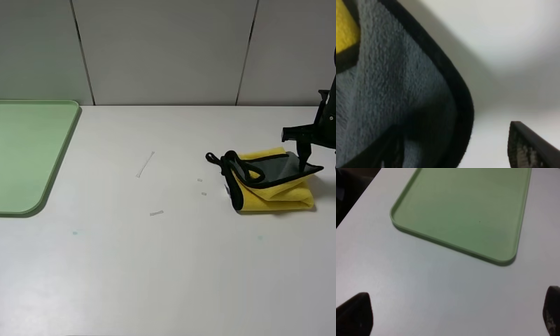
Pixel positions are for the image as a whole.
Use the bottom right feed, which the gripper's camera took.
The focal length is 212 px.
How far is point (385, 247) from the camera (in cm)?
39.2
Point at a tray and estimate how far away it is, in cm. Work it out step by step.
Position in the image: (469, 206)
Edges: (400, 196), (522, 218)
Size in pixels = √((522 − 400)² + (218 − 196)²) = 124 px
Actual size ≈ 26.4 cm
Depth = focal length × actual size ÷ size in pixels = 212 × 26.4 ÷ 124 = 45.1 cm
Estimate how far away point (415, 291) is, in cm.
35.7
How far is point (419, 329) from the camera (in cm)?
32.8
